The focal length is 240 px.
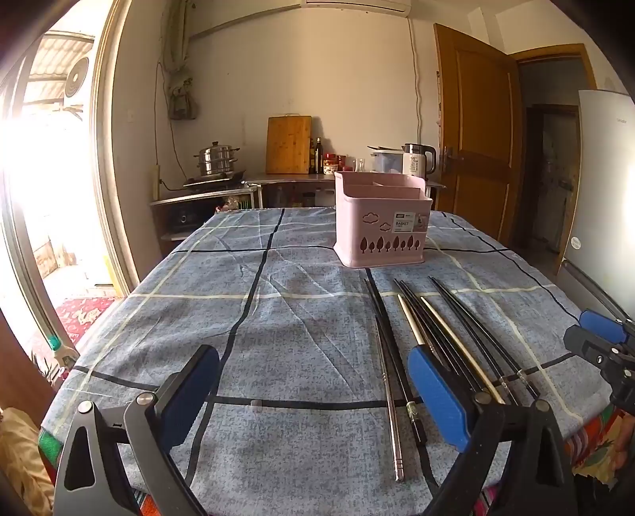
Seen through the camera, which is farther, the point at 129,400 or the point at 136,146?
the point at 136,146

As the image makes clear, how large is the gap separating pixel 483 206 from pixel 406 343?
174.8 centimetres

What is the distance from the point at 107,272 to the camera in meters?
1.291

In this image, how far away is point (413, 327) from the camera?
248 mm

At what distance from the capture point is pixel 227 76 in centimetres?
128.2

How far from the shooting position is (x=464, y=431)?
5.2 centimetres

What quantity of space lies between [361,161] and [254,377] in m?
1.651

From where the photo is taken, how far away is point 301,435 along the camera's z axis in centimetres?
14.9

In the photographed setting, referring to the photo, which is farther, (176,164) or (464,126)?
(176,164)

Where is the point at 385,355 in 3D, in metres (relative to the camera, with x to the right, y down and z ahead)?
(0.068, 0.074, 0.219)

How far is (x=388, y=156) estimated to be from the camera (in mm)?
1410

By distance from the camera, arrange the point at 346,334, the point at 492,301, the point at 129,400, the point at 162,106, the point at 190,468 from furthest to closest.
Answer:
the point at 162,106 → the point at 492,301 → the point at 346,334 → the point at 129,400 → the point at 190,468

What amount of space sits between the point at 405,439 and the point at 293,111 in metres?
1.882

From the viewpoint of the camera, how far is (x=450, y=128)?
3.847 ft

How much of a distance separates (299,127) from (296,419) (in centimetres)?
175.6

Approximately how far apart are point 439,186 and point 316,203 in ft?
2.788

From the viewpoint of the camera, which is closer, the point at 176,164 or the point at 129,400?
the point at 129,400

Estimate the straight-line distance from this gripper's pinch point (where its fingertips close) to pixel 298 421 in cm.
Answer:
7.9

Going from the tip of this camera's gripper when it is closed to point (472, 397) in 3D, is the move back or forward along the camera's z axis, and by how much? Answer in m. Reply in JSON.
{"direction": "back", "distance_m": 0.069}

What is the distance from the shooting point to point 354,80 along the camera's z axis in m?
1.332

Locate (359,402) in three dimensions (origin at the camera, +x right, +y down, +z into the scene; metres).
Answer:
(0.036, 0.100, 0.175)

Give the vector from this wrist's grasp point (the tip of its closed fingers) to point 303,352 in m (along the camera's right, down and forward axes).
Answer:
(-0.011, 0.036, 0.094)

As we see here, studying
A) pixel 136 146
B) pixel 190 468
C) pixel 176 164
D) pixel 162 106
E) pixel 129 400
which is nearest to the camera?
pixel 190 468

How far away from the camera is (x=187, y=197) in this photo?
1.256m

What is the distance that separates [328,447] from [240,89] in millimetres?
2024

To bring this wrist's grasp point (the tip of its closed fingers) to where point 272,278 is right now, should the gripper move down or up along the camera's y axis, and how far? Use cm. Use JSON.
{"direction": "up", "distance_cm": 3.3}

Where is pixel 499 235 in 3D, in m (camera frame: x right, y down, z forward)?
(1.488, -0.337, 1.525)
